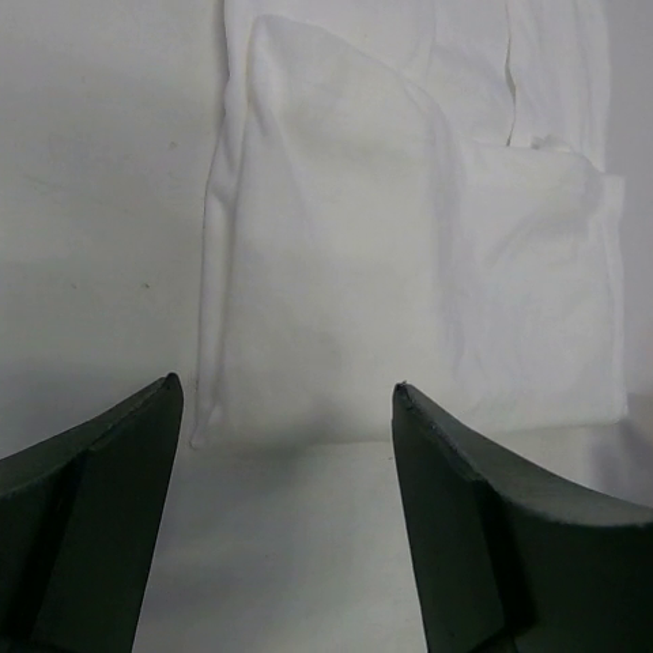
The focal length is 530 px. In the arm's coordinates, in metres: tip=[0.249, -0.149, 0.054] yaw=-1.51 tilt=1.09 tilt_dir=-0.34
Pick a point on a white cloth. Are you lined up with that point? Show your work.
White cloth: pixel (388, 245)
Where the gripper would land if lowered straight down: (217, 388)
Offset right in the image ≈ 0.062 m
Offset up in the image ≈ 0.055 m
Image right, in the arm's axes = (cos(yaw), sin(yaw)) = (cos(-1.51), sin(-1.51)) = (0.061, -0.998)
Image up, in the arm's axes = (-sin(yaw), cos(yaw)) = (0.998, 0.061)
Move = offset right × image right + offset up × image up = 0.062 × (0.061, -0.998) + 0.055 × (0.998, 0.061) = (0.059, -0.059) m
Target = tip + move = (0.249, -0.149) + (0.059, -0.059) = (0.308, -0.208) m
Length of the move = √(0.059² + (-0.059)²) = 0.083 m
Lined up (within 0.02 m)? 0.083 ≥ 0.02, so no
